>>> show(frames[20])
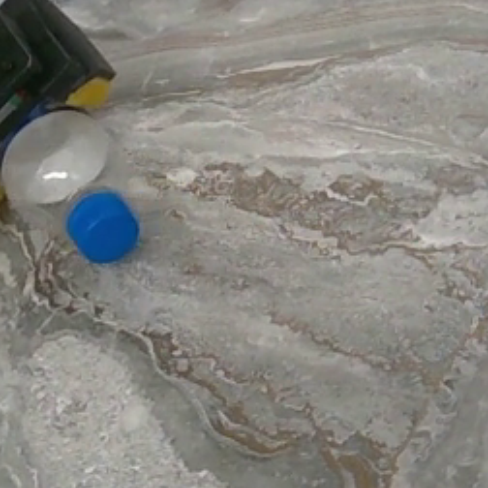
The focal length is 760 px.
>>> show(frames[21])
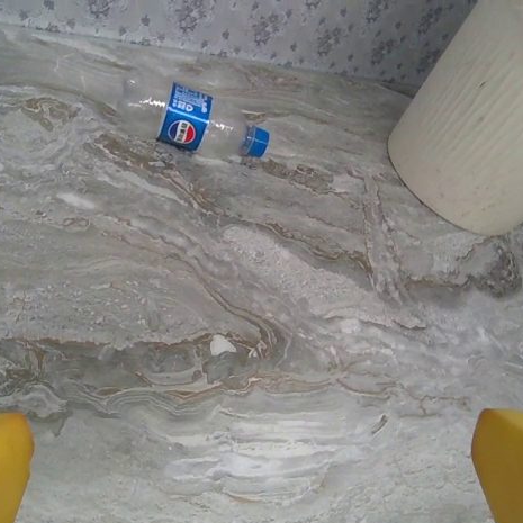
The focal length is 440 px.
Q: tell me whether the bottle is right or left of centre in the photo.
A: left
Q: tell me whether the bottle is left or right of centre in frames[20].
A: left
